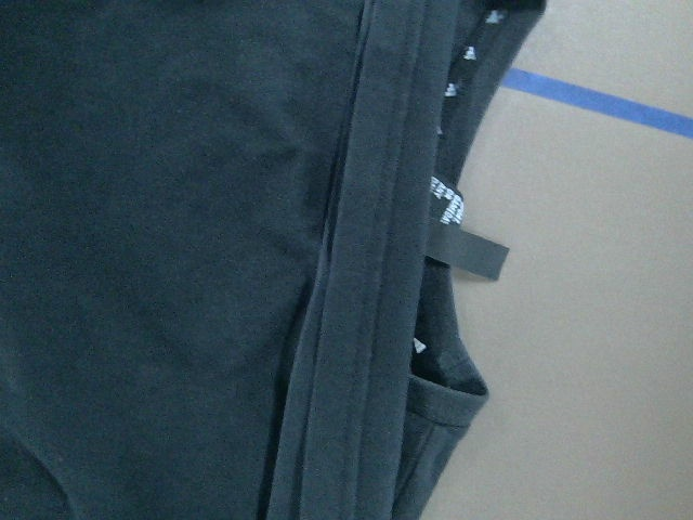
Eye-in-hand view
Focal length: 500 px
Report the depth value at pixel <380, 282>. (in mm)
200 millimeters
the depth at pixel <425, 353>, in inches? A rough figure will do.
9 inches
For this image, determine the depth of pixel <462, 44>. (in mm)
229 millimeters
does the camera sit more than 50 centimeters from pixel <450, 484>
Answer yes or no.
no
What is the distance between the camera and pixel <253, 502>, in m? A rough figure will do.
0.20 meters
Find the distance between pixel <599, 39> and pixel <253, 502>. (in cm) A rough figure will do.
26 centimeters
